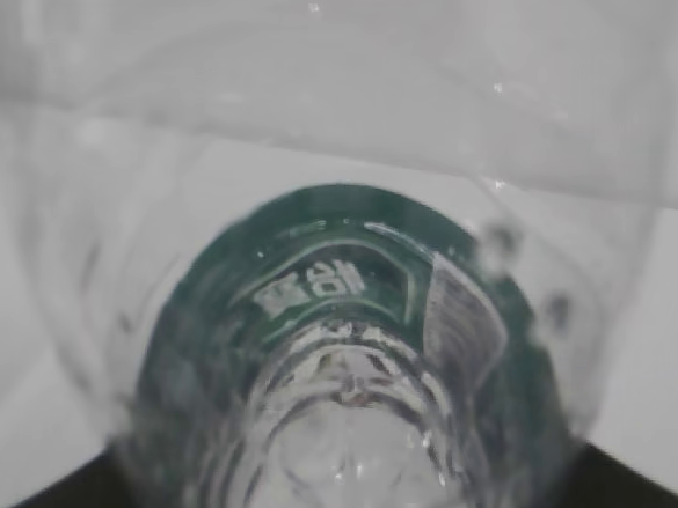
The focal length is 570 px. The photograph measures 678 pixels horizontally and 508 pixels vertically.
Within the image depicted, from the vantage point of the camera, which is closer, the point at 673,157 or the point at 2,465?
the point at 2,465

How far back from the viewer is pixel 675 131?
1.567 feet

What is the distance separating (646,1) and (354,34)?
0.23 m

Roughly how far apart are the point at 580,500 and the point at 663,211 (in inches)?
20.84

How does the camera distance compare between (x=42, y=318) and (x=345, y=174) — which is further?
(x=345, y=174)

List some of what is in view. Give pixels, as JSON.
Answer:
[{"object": "bottle", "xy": [347, 356]}]

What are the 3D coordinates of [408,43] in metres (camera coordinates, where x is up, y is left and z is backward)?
(0.183, -0.060, -0.491)

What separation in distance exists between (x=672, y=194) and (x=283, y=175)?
0.36 m

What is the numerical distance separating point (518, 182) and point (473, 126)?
0.235 feet

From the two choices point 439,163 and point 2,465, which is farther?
point 439,163

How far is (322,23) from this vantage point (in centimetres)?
50.0

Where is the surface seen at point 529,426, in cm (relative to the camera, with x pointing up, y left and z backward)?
(-2.6, -2.9, -8.7)

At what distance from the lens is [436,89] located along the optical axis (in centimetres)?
51.3

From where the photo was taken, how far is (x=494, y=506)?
0.284 feet

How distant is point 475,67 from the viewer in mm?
488

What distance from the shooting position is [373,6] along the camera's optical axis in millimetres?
478

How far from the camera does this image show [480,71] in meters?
0.49

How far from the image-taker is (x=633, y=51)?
44.4cm
